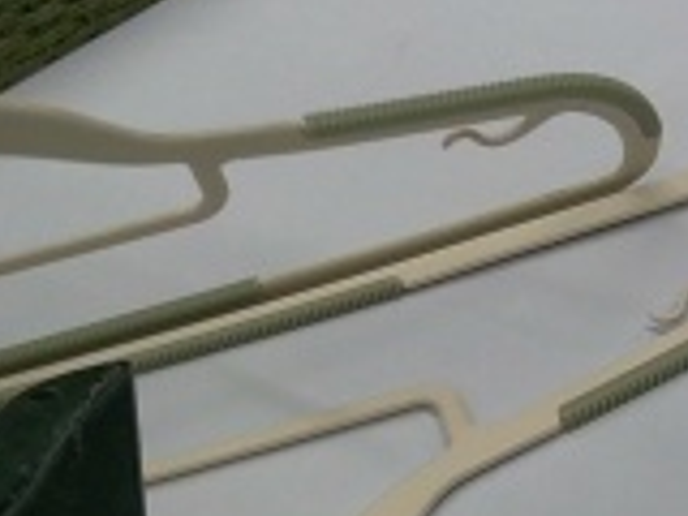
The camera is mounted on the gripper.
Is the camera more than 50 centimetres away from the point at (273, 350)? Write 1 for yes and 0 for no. 0
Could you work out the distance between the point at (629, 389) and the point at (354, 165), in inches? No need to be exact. 6 inches or so.
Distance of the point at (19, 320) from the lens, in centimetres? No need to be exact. Approximately 33 centimetres.
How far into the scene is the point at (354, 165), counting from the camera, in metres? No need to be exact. Around 0.36 metres.
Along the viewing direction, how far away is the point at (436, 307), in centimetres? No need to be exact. About 28 centimetres from the camera.
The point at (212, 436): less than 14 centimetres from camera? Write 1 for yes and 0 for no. 0
